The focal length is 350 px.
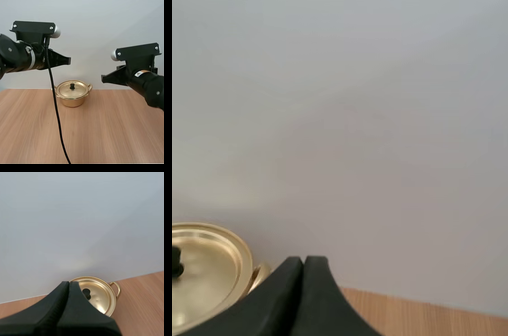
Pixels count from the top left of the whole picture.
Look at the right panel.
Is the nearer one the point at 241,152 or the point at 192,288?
the point at 192,288

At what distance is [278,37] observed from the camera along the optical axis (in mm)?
345

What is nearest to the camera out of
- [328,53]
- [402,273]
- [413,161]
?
[328,53]

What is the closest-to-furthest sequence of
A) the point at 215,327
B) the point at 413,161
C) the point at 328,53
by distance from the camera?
the point at 215,327, the point at 328,53, the point at 413,161

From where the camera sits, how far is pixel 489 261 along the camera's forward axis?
16.56 inches

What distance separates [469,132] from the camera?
14.00 inches

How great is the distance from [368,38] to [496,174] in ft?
0.640

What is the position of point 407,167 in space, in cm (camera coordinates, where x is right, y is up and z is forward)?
(7.4, 0.0, 38.5)

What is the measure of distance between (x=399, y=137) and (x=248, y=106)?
168 millimetres

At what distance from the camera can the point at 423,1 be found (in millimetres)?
310

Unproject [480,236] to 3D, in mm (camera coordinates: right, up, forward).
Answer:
(166, -81, 408)

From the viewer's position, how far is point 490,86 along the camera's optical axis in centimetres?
33.2

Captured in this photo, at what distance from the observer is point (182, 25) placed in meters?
0.356

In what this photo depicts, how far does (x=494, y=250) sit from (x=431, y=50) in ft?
0.809

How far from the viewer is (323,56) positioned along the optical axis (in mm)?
346

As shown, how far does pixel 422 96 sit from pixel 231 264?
0.276 meters

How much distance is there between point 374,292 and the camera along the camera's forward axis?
47.2cm

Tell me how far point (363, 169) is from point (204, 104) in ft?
0.628

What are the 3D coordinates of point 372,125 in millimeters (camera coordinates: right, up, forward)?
(35, 45, 370)

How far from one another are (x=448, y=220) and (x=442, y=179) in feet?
0.182

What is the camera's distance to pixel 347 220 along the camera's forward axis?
430mm

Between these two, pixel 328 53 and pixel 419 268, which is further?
pixel 419 268

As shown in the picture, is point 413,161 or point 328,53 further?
point 413,161
